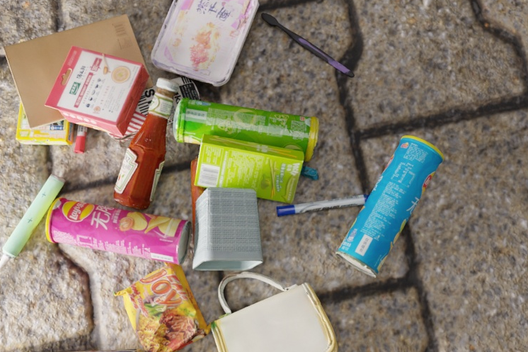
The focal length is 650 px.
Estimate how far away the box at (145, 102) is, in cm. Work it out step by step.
Opposite edges: (113, 138), (198, 90)
Physical span parallel to the image plane ≈ 15.7 cm
Apparent span = √((198 - 113)² + (138 - 90)²) = 98 px
Distance from the camera = focal length × physical span / apparent span = 650 × 15.7 / 98 = 104.1 cm
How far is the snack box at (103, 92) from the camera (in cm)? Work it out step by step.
Opposite edges: (59, 72), (136, 106)
Physical span parallel to the image plane ≈ 13.4 cm
Apparent span = √((136 - 59)² + (106 - 72)²) = 84 px
Distance from the camera = focal length × physical span / apparent span = 650 × 13.4 / 84 = 103.7 cm
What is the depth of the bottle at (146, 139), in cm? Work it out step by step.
Opposite edges: (170, 79), (130, 208)
Physical span parallel to the image plane ≈ 21.0 cm
Apparent span = √((170 - 130)² + (208 - 79)²) = 135 px
Distance from the camera = focal length × physical span / apparent span = 650 × 21.0 / 135 = 101.1 cm
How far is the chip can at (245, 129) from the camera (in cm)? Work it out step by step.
Opposite edges: (172, 119), (317, 140)
Physical span parallel to the image plane ≈ 22.7 cm
Apparent span = √((317 - 172)² + (140 - 119)²) = 147 px
Distance from the camera = focal length × physical span / apparent span = 650 × 22.7 / 147 = 100.4 cm
